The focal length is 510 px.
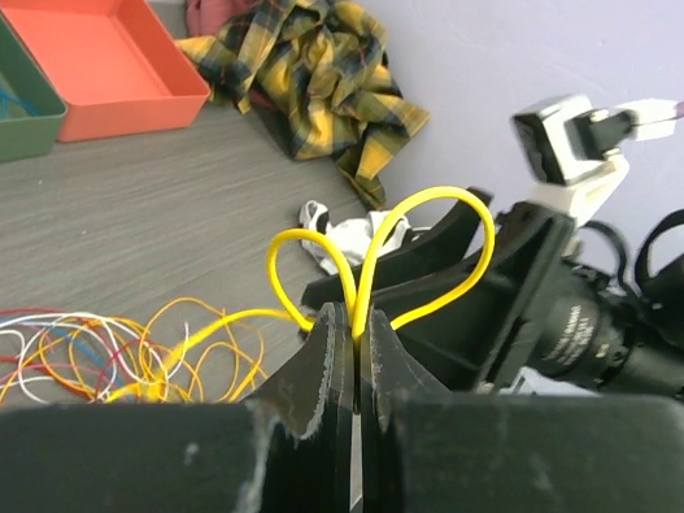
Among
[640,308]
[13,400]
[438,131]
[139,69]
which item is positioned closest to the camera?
[640,308]

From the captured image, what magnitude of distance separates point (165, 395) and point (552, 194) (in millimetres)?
365

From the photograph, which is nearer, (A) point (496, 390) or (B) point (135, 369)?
(A) point (496, 390)

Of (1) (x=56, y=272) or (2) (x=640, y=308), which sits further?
(1) (x=56, y=272)

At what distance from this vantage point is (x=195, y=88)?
63.6cm

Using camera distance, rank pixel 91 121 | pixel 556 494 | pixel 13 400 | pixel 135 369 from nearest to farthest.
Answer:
pixel 556 494 → pixel 13 400 → pixel 135 369 → pixel 91 121

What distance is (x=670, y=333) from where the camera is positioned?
0.781ft

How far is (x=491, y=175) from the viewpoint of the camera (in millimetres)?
731

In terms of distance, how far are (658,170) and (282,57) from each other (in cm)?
50.4

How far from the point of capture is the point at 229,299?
55.3 cm

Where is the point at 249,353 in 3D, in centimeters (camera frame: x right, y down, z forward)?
(-9.5, 10.1, 53.1)

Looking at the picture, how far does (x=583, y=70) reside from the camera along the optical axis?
2.045 feet

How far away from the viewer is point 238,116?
731 millimetres

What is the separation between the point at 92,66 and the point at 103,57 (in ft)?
0.088

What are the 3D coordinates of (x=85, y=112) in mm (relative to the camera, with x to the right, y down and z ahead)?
(-253, -142, 511)

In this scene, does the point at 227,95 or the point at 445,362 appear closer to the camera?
the point at 445,362

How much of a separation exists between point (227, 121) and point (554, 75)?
440 millimetres

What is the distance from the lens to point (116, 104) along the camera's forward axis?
0.529 meters

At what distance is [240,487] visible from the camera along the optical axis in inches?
1.21

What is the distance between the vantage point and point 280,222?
0.666m

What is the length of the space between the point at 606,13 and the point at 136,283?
2.008ft

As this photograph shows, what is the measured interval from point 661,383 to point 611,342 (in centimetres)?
3.8

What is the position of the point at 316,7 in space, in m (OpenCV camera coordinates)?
(-0.034, -0.329, 0.672)
